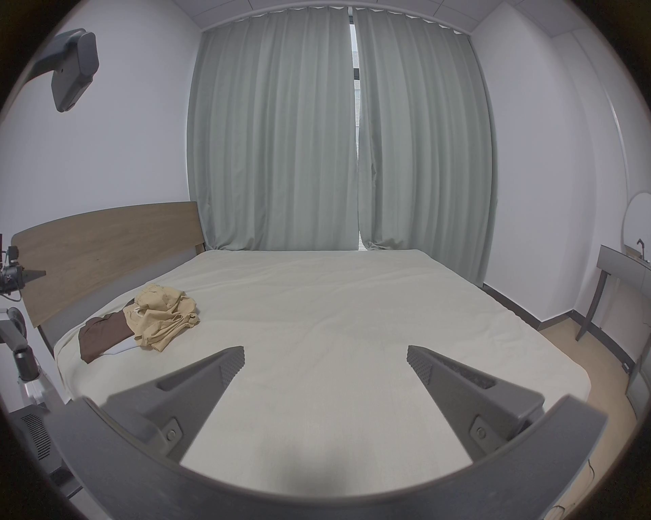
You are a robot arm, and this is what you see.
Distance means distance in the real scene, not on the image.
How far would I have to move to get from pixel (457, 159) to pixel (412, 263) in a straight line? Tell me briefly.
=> About 1.02 meters.
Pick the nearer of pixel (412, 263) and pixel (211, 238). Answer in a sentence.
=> Pixel (412, 263) is closest.
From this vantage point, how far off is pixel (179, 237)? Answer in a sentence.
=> It's roughly 1.15 meters from the lens.
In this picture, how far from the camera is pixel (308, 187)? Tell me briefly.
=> About 1.35 meters.
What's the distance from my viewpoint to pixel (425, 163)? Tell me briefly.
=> Close to 1.20 meters.
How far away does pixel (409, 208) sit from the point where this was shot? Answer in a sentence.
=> The depth is 1.34 meters.
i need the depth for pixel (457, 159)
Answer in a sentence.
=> Pixel (457, 159) sits about 1.14 meters away.
